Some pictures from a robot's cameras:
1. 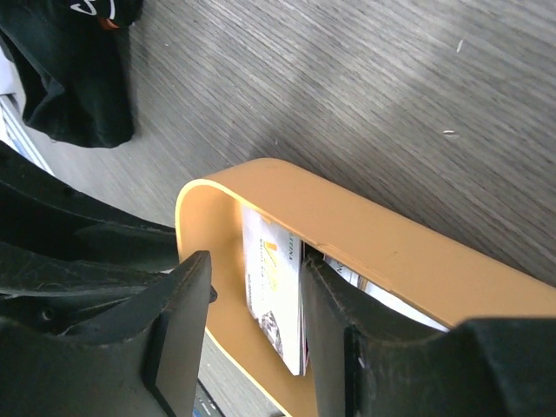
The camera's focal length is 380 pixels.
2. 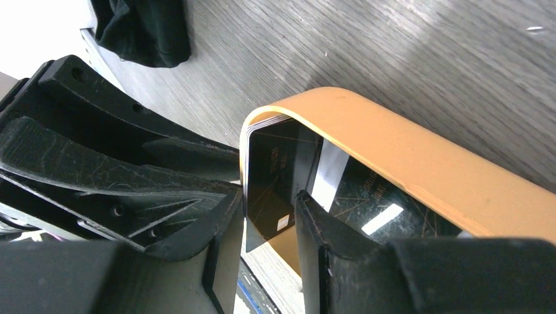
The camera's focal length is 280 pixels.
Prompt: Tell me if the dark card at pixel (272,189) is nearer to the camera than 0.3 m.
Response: yep

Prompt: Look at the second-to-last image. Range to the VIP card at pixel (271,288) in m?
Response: 0.171 m

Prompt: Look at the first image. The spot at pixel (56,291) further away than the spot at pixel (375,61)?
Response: yep

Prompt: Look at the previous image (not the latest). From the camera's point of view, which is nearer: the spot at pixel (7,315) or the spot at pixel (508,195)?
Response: the spot at pixel (508,195)

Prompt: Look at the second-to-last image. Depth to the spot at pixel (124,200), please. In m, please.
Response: 0.339 m

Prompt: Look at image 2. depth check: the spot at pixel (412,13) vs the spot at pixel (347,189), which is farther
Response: the spot at pixel (347,189)

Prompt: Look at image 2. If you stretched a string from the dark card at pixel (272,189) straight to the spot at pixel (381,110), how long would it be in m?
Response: 0.073 m

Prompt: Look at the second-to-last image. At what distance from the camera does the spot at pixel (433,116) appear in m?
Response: 0.120 m

